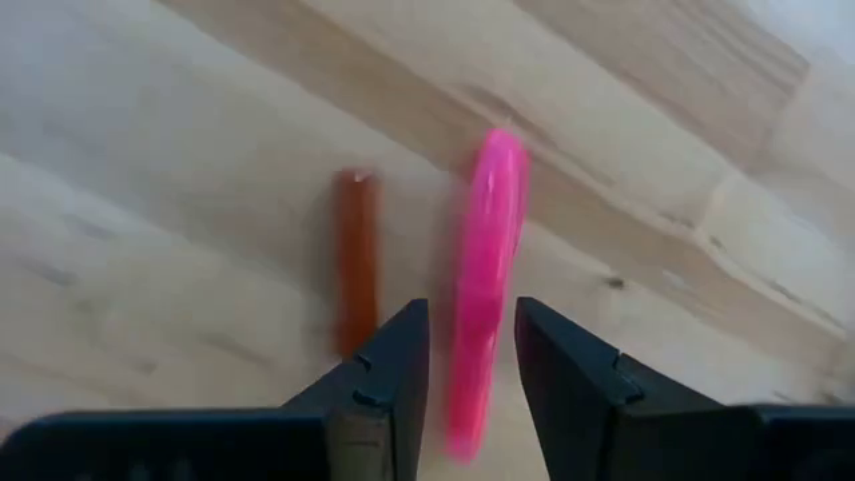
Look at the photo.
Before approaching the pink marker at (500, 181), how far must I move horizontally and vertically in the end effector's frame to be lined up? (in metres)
0.006 right / 0.031 up
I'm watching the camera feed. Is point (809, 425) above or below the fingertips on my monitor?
below
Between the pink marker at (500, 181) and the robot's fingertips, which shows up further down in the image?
the robot's fingertips
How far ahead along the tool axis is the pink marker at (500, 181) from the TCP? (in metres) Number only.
0.012
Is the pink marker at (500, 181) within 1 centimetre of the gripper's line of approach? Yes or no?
no
